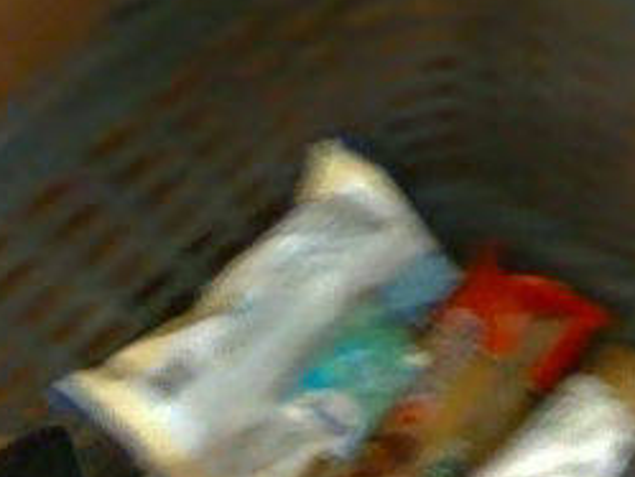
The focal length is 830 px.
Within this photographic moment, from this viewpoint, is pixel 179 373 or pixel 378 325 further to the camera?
pixel 378 325

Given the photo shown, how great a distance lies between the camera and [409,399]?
0.48 m

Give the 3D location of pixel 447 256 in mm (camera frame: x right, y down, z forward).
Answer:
(85, 12, 537)

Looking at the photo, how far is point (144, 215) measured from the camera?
0.42m

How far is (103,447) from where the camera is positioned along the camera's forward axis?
0.48 metres

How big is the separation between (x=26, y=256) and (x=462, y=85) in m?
0.24

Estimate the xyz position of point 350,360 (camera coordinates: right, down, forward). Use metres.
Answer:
(0.021, 0.069, 0.482)

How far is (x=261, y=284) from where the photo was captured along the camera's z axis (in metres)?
0.48

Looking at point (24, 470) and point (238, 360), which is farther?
point (238, 360)

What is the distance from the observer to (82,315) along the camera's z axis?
427mm

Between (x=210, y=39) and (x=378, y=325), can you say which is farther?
(x=378, y=325)

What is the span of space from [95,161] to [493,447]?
0.26 m

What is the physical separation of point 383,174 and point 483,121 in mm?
76

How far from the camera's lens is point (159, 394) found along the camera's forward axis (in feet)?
1.47

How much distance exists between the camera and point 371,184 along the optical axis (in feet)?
1.63

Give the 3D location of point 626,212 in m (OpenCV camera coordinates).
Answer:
(0.173, -0.014, 0.446)

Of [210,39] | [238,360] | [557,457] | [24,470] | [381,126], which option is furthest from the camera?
[381,126]

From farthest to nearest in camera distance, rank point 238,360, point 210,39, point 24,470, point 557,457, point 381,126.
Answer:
1. point 381,126
2. point 238,360
3. point 557,457
4. point 210,39
5. point 24,470

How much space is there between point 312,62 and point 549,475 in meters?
0.25

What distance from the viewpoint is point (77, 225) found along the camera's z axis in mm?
399

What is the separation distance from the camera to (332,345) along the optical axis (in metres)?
0.49

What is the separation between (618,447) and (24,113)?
1.069 ft

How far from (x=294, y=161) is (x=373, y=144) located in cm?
6.2
